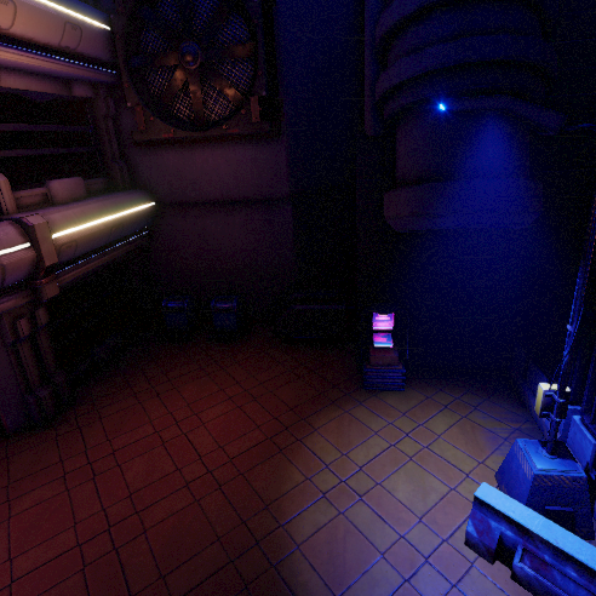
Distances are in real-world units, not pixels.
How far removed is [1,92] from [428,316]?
431 inches

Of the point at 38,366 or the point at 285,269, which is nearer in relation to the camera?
the point at 38,366

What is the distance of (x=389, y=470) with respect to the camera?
729 cm

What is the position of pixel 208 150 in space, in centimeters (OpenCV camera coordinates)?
(-267, -446, 1143)

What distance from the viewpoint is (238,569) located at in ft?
19.3

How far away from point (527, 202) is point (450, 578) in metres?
5.52

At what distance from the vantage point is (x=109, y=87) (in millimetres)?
11041

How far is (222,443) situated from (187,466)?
80 cm

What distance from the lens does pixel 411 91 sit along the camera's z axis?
19.8ft

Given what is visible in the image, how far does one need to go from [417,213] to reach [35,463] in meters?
8.79

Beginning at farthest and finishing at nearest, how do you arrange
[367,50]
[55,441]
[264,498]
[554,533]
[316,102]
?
1. [316,102]
2. [55,441]
3. [367,50]
4. [264,498]
5. [554,533]

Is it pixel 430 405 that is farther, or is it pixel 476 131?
pixel 430 405

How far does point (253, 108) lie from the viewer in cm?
987

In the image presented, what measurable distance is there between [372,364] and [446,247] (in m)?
3.25

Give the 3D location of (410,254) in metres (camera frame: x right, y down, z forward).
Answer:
(2.69, -1.06, 9.21)

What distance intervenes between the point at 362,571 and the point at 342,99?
11.9m

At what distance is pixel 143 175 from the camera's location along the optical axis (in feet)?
39.4

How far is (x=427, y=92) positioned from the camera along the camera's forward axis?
584 cm

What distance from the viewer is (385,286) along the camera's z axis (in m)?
9.56

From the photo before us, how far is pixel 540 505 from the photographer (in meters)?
5.89

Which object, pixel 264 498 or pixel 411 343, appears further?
pixel 411 343

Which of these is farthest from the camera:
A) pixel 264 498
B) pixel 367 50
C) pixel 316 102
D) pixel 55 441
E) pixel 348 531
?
pixel 316 102

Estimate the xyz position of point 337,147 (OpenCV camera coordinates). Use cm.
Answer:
(129, -495, 1233)
